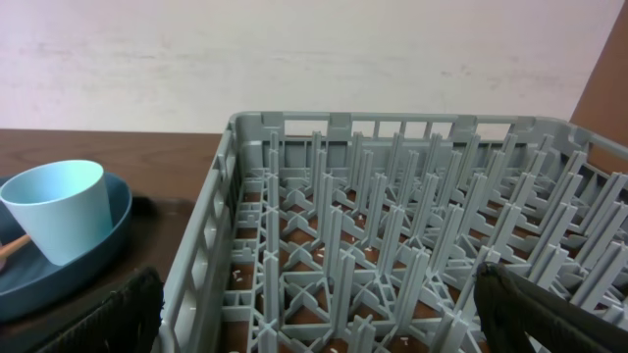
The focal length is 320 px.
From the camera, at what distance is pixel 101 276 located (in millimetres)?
305

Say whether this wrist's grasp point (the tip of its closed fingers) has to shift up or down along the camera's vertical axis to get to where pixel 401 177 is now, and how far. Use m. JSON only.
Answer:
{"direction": "up", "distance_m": 0.031}

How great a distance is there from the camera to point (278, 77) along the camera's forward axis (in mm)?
561

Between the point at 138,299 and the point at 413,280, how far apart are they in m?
0.20

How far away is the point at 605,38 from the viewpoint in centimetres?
54.4

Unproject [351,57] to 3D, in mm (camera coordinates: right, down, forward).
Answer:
(70, -203, 548)

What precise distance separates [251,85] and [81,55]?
0.28 metres

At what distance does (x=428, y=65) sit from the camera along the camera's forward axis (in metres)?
0.56

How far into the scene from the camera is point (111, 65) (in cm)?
53.8

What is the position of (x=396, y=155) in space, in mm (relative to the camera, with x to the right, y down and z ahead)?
(115, -27, 427)

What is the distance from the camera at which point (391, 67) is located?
0.56 meters

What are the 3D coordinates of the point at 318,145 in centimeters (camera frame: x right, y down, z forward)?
(1.0, -4.0, 43.6)

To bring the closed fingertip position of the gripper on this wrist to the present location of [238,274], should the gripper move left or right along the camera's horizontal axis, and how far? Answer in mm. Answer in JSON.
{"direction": "left", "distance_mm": 70}

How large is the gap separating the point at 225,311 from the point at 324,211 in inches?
5.85

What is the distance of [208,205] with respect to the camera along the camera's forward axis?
252mm

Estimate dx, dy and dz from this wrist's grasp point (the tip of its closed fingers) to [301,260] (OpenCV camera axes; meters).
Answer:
(-0.009, 0.052, 0.230)

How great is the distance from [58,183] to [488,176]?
0.50 meters

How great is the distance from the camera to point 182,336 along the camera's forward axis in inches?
7.34

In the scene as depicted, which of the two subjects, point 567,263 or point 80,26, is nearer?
point 567,263

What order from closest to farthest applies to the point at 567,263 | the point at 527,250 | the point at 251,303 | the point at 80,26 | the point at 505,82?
1. the point at 251,303
2. the point at 567,263
3. the point at 527,250
4. the point at 80,26
5. the point at 505,82

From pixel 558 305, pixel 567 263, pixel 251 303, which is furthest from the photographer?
pixel 567 263

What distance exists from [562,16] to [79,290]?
76.0cm

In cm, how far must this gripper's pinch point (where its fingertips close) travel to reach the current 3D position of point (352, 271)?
13.5

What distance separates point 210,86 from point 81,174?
301 mm

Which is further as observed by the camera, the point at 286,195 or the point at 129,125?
the point at 129,125

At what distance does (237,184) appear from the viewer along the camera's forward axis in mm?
396

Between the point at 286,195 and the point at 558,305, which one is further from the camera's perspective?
the point at 286,195
